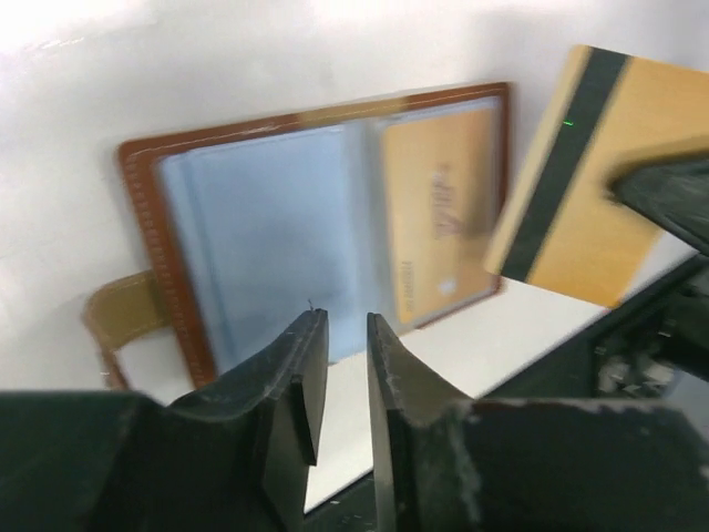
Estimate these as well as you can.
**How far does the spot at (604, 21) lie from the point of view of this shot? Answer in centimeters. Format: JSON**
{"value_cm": 20.5}

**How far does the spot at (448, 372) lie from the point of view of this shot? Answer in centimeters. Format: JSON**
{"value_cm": 23.4}

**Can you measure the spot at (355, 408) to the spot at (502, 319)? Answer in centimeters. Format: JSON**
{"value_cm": 9.6}

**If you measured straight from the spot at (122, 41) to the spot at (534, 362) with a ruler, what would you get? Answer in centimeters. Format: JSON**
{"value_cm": 26.4}

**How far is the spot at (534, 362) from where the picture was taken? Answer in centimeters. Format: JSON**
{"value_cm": 27.3}

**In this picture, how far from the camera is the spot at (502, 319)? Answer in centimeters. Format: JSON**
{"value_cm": 24.2}

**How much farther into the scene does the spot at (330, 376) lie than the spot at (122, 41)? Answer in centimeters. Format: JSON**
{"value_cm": 7.5}

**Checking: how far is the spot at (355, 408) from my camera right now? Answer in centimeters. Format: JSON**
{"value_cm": 20.8}

